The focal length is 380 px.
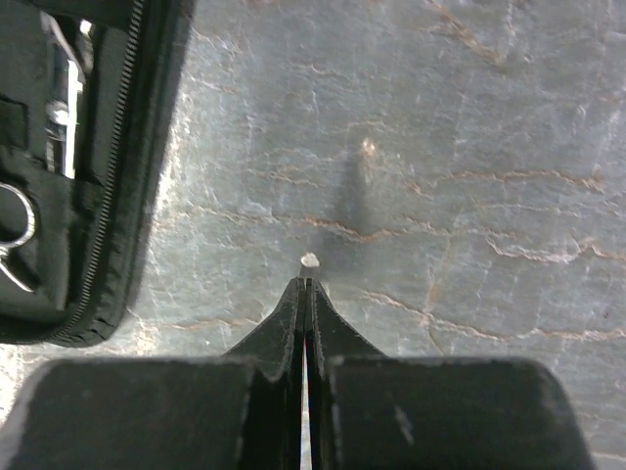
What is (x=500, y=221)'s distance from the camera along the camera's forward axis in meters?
0.15

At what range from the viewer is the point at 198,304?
6.33 inches

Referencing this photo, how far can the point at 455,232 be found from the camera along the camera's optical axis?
5.91 inches

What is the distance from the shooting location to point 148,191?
143 mm

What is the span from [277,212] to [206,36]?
0.07 metres

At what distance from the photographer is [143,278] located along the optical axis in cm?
15.7

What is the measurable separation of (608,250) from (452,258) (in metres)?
0.06

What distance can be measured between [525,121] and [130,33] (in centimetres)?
13.8

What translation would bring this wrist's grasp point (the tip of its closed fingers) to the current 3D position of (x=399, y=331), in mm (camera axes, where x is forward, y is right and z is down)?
(17, 40, 21)

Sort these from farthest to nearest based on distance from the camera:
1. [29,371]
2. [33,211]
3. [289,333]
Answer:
[29,371] > [33,211] > [289,333]

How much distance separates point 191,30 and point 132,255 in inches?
3.40

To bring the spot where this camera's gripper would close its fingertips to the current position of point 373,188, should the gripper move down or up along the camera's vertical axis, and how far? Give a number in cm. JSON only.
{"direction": "up", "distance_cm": 3.9}

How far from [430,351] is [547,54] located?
0.12m

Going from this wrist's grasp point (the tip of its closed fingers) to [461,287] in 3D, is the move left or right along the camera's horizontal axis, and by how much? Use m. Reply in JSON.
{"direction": "right", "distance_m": 0.064}

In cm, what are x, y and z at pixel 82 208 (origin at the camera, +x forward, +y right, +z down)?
(14.5, -8.7, -1.1)

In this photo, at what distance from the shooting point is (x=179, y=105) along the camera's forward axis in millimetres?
133

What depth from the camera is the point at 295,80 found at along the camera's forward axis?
0.13m

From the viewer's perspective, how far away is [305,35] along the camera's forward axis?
12.5 cm

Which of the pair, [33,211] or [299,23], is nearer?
[299,23]

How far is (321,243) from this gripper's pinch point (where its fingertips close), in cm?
1.9

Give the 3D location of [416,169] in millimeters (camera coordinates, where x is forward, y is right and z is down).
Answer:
(141, 39, -24)

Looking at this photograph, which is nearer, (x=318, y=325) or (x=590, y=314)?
(x=318, y=325)

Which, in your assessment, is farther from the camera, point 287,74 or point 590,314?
point 590,314

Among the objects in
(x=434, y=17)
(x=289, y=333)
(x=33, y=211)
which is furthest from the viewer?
(x=33, y=211)

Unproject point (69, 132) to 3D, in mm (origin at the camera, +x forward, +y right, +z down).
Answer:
(135, -86, -37)

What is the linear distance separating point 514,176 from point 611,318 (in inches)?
3.25

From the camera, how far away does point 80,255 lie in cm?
15.1
